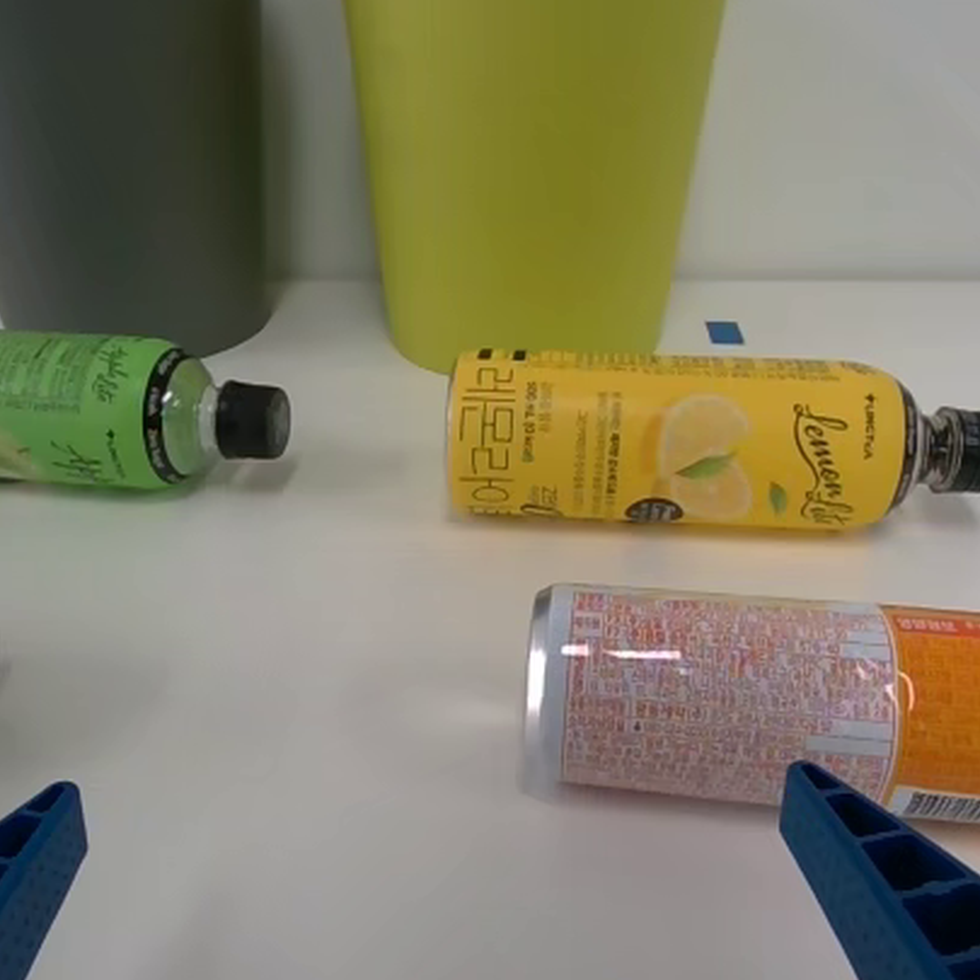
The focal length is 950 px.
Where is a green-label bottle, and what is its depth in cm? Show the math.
Location: (37, 410)
Edge pixels: (69, 488), (76, 336)
Span in the image = sqrt((76 - 69)**2 + (488 - 336)**2) = 152 px
Actual span ~ 6.3 cm
Distance from the camera = focal length * actual span / span in the image = 950 * 6.3 / 152 = 39.4 cm
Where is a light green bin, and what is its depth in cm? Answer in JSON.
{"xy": [540, 88], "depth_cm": 41.4}
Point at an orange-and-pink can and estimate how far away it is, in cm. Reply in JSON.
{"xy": [753, 693], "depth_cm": 22.7}
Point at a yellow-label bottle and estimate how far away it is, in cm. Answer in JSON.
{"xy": [693, 446], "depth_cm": 33.8}
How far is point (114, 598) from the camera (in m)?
0.34
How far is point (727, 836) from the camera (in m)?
0.24
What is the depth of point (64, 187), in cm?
46.9
